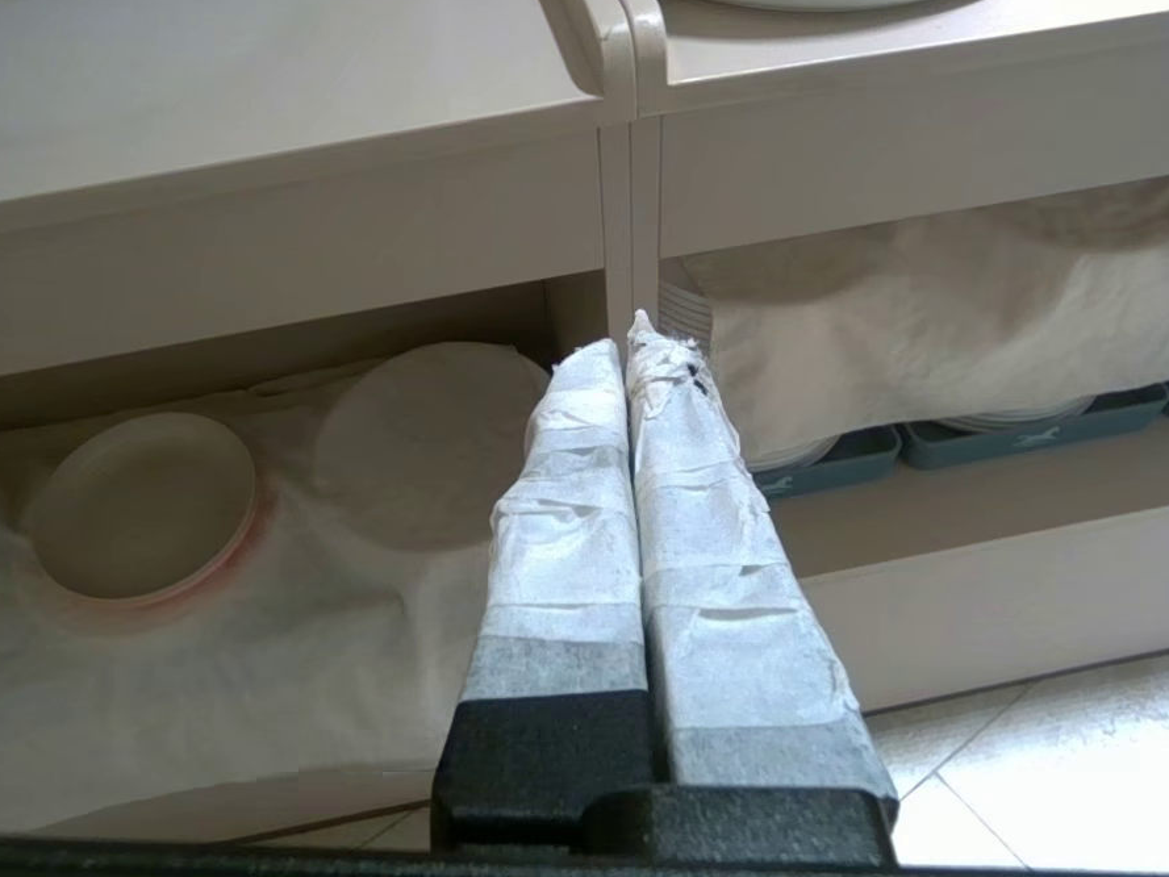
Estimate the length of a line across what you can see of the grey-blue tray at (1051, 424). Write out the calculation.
Physical size ≈ 25.6 cm
Edge pixels: (902, 448), (1161, 408)
Apparent size = √((1161 − 902)² + (448 − 408)²) = 262 px
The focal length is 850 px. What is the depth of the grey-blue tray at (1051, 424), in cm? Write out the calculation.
Distance from the camera = focal length × physical size ÷ apparent size = 850 × 25.6 ÷ 262 = 83.1 cm
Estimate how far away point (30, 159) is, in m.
0.370
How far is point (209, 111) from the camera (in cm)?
38.6
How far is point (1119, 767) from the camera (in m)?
0.980
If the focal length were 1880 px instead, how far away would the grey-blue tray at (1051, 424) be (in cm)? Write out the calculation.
Distance from the camera = focal length × physical size ÷ apparent size = 1880 × 25.6 ÷ 262 = 183.7 cm
